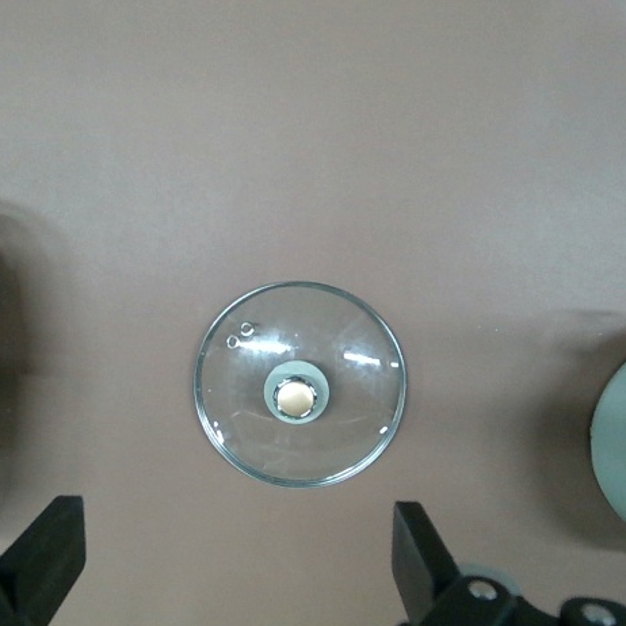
Q1. 40 centimetres wide hole, the lid @ (300, 385) pass or not
Write 1 for yes and 0 for no.
A1. 1

Q2. What is the distance between the camera and the lid @ (300, 385)? (Unit: cm) Round it. Spell it out.
A2. fifty-seven centimetres

